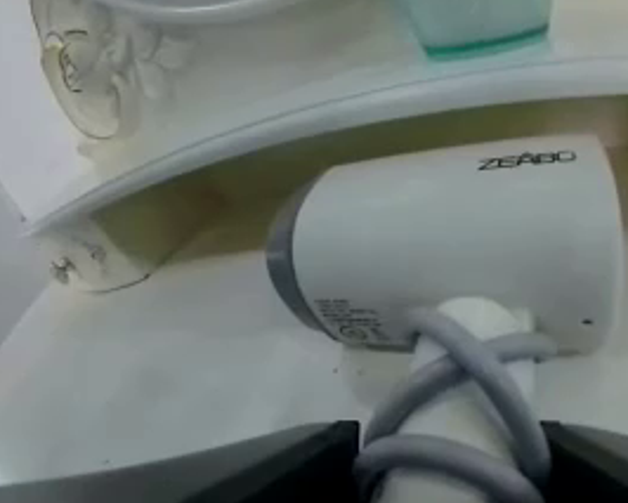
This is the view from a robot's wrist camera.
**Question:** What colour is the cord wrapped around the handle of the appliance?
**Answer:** Grey

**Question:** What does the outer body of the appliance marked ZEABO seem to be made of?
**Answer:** Plastic

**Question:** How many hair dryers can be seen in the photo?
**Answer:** There is one hair dryer.

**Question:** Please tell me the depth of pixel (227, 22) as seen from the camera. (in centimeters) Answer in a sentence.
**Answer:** Pixel (227, 22) has a depth from the camera of 23.2 cm.

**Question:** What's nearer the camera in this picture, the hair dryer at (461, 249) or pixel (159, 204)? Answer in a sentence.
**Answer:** Of the hair dryer at (461, 249) and pixel (159, 204), the shallower in depth is the hair dryer at (461, 249).

